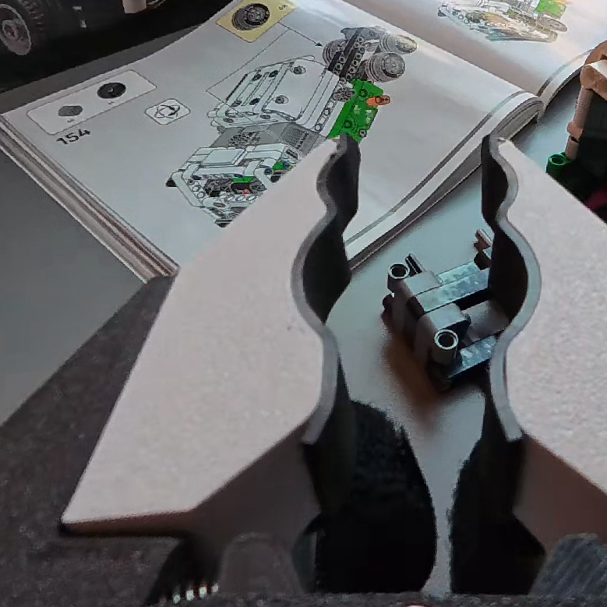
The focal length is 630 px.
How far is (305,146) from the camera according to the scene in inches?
11.13

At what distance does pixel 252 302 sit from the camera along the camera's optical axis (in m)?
0.094

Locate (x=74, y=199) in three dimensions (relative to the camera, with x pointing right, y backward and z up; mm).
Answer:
(-90, -276, 46)

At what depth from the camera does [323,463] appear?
0.075 meters

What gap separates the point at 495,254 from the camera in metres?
0.105

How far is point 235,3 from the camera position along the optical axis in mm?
344

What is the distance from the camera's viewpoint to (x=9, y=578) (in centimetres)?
6.9

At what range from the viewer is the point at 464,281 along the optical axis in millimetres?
207

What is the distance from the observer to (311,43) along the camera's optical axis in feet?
1.029

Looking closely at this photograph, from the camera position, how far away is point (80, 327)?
239 millimetres
